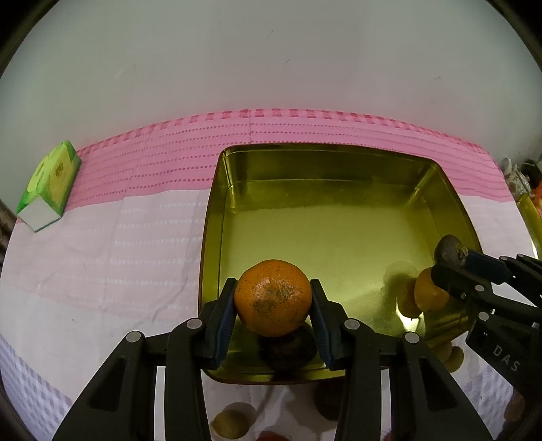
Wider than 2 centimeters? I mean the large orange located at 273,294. Yep.
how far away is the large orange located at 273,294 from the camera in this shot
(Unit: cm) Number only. 9.5
